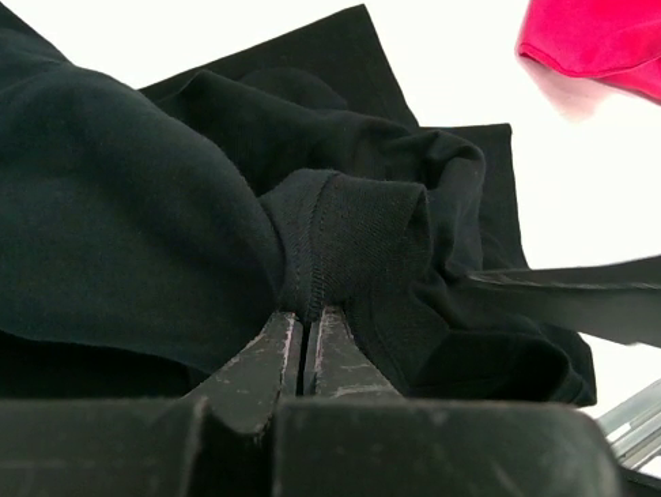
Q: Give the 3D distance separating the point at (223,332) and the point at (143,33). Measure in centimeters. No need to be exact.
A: 20 cm.
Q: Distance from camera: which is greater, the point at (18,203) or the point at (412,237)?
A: The point at (18,203).
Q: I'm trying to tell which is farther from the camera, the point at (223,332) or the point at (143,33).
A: The point at (143,33).
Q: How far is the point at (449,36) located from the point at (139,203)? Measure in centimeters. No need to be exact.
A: 29 cm.
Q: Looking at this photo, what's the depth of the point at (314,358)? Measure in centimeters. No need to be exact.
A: 10 cm.
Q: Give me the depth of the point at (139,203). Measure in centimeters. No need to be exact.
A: 18 cm.
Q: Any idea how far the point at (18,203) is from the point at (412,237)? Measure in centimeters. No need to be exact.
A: 14 cm.
